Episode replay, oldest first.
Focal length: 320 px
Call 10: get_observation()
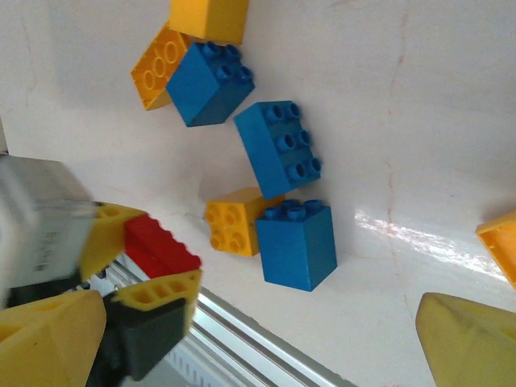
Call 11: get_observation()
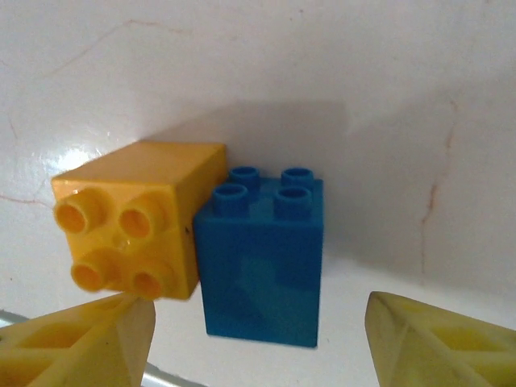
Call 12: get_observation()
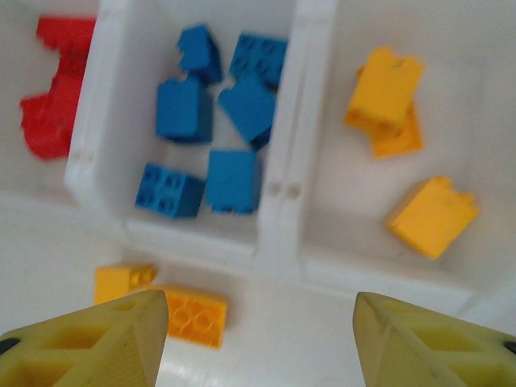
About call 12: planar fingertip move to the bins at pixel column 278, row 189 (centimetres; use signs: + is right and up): 0.9, 0.3
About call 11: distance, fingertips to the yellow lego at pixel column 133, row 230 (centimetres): 4.4
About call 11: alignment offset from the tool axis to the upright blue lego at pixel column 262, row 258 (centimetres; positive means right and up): 0.0, 2.3
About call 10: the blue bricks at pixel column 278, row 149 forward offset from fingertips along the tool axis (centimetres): 8.4
